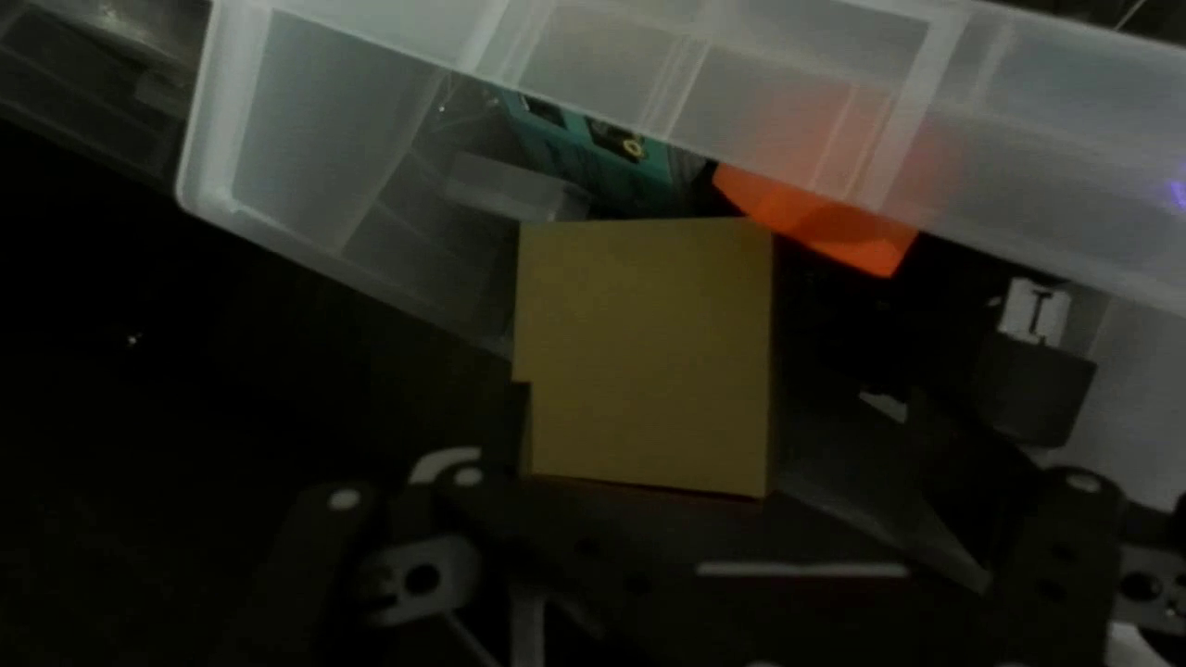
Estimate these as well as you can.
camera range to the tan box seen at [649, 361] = 24.6 centimeters.
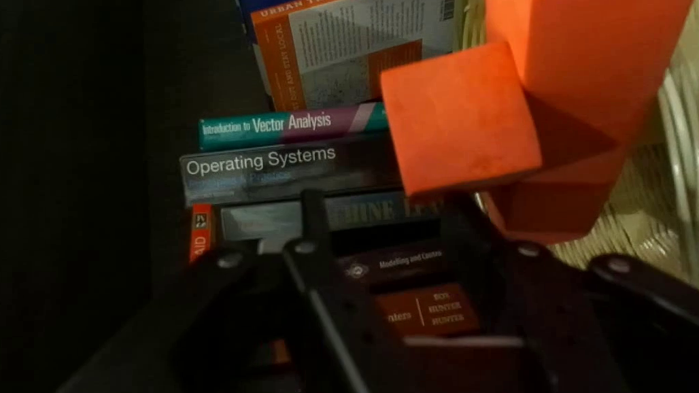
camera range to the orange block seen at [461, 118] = 13.7 centimeters.
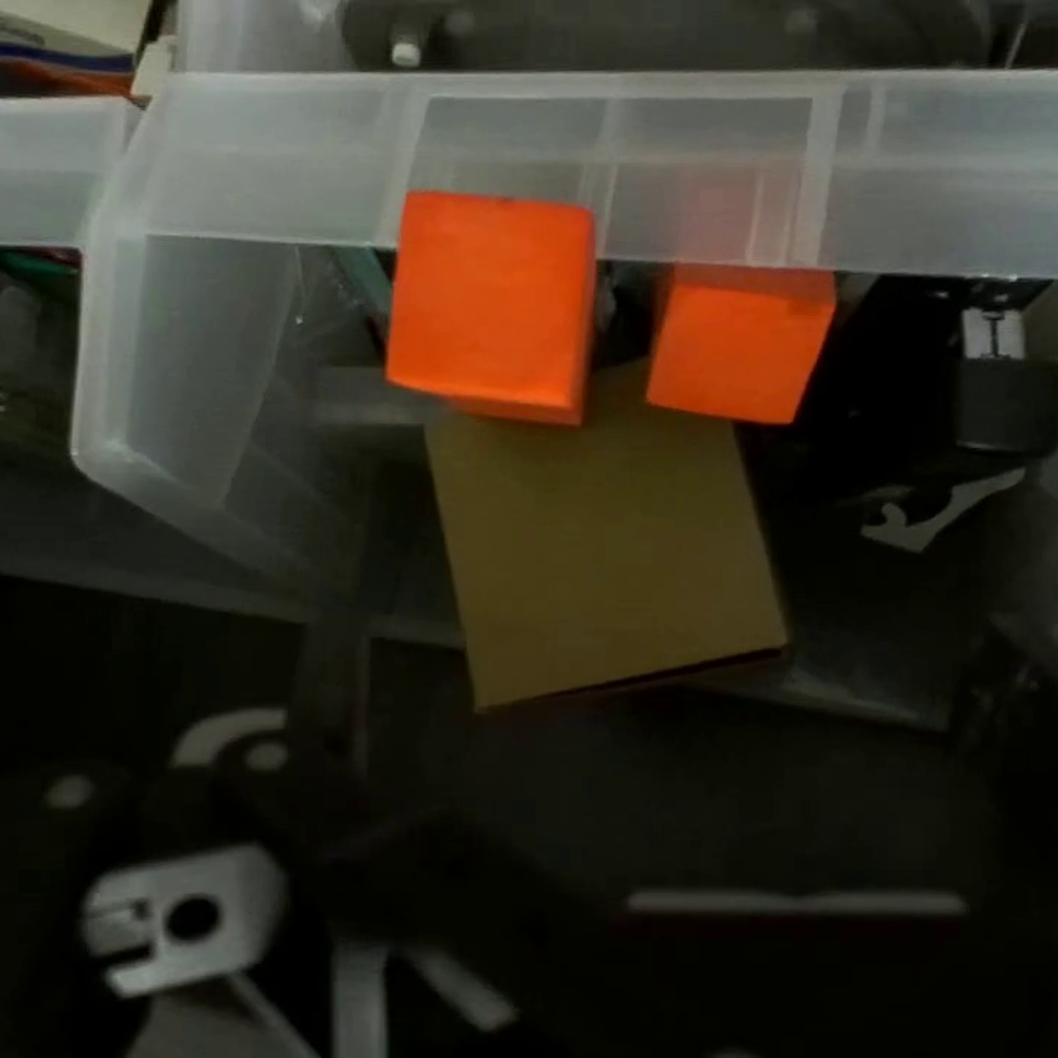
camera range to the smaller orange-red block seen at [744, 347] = 25.2 centimeters.
